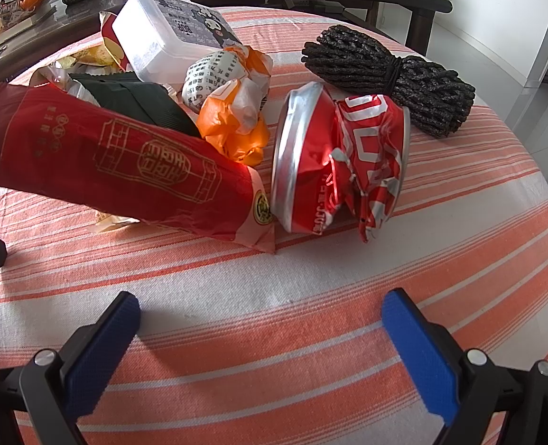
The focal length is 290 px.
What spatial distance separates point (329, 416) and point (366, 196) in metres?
0.081

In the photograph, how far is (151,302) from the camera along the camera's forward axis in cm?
11.1

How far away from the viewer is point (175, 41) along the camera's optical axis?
126mm

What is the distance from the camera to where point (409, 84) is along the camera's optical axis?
159 millimetres

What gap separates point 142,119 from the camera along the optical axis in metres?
0.117

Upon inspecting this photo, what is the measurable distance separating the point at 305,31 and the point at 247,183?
0.265 metres

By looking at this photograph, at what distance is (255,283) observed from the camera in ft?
0.389

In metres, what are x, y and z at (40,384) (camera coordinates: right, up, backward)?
(-0.059, -0.042, -0.048)

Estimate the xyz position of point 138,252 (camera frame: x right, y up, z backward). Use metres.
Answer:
(-0.062, -0.014, -0.124)

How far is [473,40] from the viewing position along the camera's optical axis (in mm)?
1618

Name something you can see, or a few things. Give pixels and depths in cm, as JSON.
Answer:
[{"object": "red packet", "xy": [84, 153], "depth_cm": 6.3}, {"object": "crushed red can", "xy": [336, 173], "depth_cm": 8.6}, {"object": "white box", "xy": [170, 30], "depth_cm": 12.4}, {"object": "orange wrapper", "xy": [236, 121], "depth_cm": 10.7}]

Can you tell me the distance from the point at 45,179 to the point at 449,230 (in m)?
0.171

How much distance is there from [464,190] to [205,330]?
0.163 meters

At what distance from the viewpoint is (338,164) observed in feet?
0.280

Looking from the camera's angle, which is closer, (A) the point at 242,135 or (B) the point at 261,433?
(B) the point at 261,433

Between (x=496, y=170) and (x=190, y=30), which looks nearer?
(x=190, y=30)

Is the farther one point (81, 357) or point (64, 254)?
point (64, 254)

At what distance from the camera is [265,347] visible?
10.4cm
